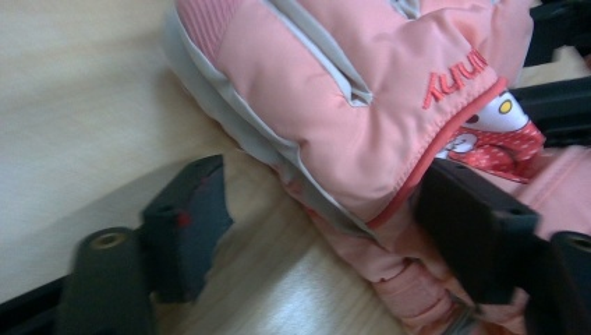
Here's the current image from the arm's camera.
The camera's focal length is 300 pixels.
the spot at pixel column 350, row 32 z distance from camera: 82 mm
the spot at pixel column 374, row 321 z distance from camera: 121 mm
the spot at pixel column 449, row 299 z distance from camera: 99 mm
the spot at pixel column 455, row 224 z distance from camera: 75 mm
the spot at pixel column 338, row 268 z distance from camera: 122 mm
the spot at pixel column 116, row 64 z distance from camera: 110 mm
